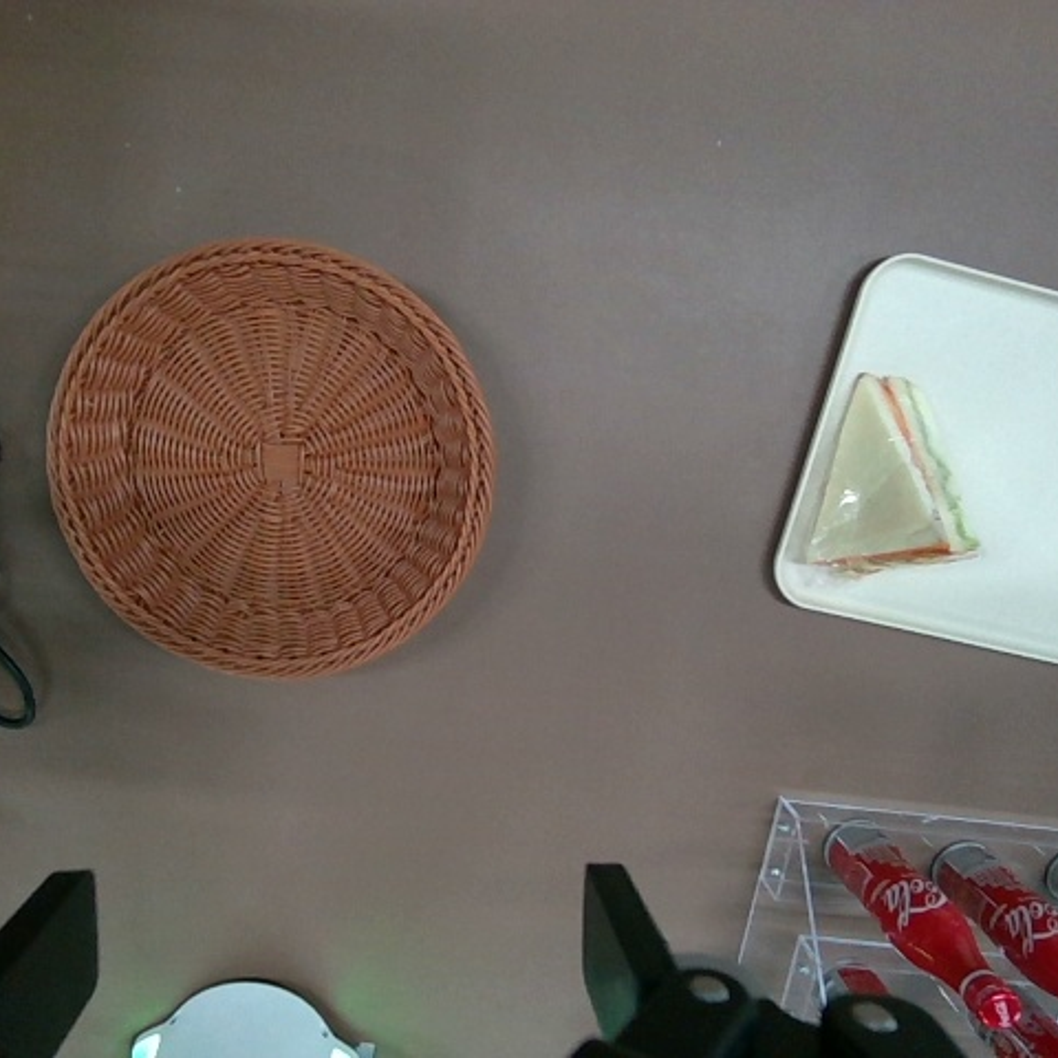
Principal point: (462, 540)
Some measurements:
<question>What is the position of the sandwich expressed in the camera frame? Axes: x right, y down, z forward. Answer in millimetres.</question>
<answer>(313, -23, 624)</answer>
